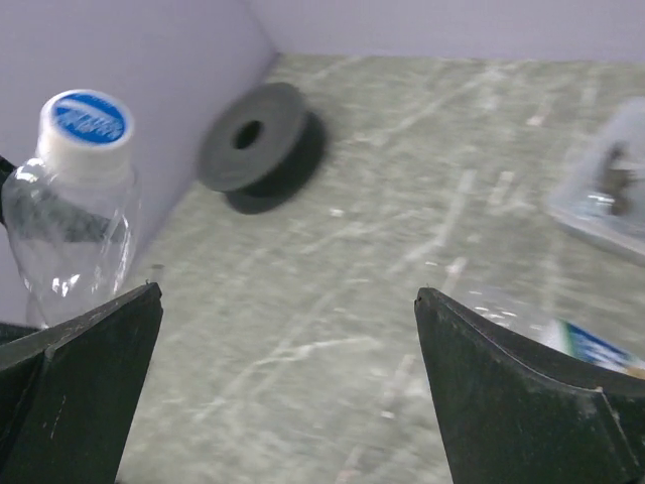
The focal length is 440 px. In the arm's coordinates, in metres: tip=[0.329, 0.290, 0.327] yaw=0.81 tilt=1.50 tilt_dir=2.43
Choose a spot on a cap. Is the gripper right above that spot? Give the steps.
Cap: at (86, 120)
Going straight down, the gripper lands at: (493, 446)
Error right in the image ≈ -0.046 m
Error up in the image ≈ 0.054 m
Image right, in the arm's axes = (cos(yaw), sin(yaw)) = (cos(0.81), sin(0.81)) = (0.689, 0.724)
Image up, in the arm's axes = (-sin(yaw), cos(yaw)) = (-0.724, 0.689)
Move = error right × image right + error up × image up = -0.046 × (0.689, 0.724) + 0.054 × (-0.724, 0.689) = (-0.071, 0.004) m
Goal = tip + move = (0.329, 0.290) + (-0.071, 0.004) = (0.258, 0.294) m
Distance to move = √((-0.071)² + 0.004²) = 0.071 m
Lined up (within 0.02 m)? 0.071 ≥ 0.02, so no
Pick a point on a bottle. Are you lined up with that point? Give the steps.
Bottle: at (71, 194)
Going straight down, the gripper lands at: (493, 446)
Error right in the image ≈ -0.071 m
Error up in the image ≈ 0.041 m
Image right, in the arm's axes = (cos(yaw), sin(yaw)) = (cos(0.81), sin(0.81)) = (0.689, 0.724)
Image up, in the arm's axes = (-sin(yaw), cos(yaw)) = (-0.724, 0.689)
Move = error right × image right + error up × image up = -0.071 × (0.689, 0.724) + 0.041 × (-0.724, 0.689) = (-0.079, -0.023) m
Goal = tip + move = (0.329, 0.290) + (-0.079, -0.023) = (0.250, 0.267) m
Distance to move = √((-0.079)² + (-0.023)²) = 0.082 m
Lined up (within 0.02 m)? 0.082 ≥ 0.02, so no
